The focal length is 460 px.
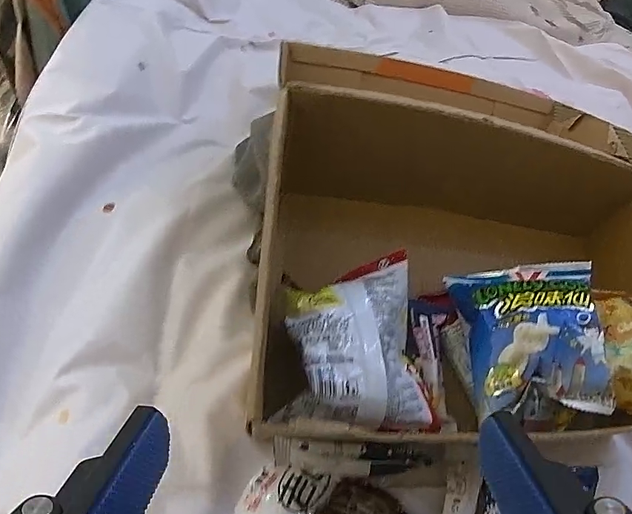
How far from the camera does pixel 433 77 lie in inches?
16.29

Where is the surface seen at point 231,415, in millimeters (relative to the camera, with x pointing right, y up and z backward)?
(-51, -93, -256)

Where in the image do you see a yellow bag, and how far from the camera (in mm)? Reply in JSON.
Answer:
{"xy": [627, 351], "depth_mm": 244}

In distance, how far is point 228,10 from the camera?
22.21 inches

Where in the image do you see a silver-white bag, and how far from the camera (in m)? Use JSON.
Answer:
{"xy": [356, 345], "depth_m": 0.236}

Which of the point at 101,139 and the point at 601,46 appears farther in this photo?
the point at 601,46

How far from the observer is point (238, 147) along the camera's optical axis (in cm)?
40.4

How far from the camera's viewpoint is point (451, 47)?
67.4 cm

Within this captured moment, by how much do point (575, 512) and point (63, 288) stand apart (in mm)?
326

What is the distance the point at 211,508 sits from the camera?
21.7cm

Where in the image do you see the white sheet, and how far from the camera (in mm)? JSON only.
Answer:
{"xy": [96, 300], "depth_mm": 292}

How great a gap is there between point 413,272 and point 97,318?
22.2cm

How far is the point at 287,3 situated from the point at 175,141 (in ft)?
1.43

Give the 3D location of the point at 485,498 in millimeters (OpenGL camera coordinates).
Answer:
(97, -136, -221)

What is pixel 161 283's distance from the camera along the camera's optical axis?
1.019 feet

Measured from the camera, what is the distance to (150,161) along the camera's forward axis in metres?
0.38

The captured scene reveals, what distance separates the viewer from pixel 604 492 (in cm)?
24.3

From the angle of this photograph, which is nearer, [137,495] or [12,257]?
[137,495]

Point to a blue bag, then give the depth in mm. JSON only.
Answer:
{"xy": [533, 337], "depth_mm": 232}

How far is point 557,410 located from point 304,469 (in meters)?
0.15

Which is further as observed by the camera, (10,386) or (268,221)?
(10,386)
